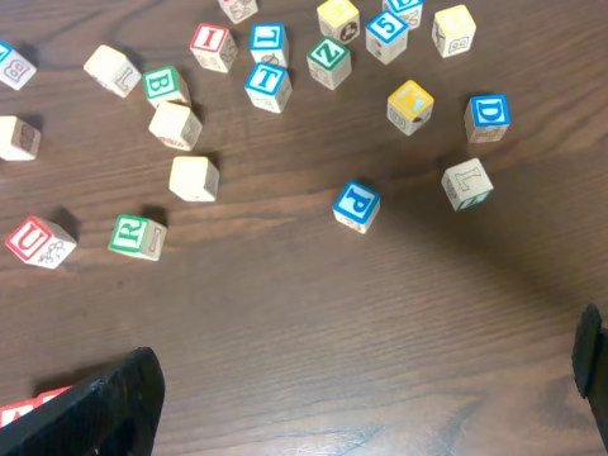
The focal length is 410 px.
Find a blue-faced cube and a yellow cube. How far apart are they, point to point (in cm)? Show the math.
Blue-faced cube: pixel (487, 118), depth ≈ 35.4 cm
Yellow cube: pixel (411, 101), depth ≈ 36.1 cm
Difference across the image ≈ 6.7 cm
Depth difference = 36.1 - 35.4 = 0.7 cm
Distance = √(difference across the image² + depth difference²) = √(6.7² + 0.7²) = 6.7 cm
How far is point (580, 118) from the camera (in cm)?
38.6
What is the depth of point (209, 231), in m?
0.366
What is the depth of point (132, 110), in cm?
40.2
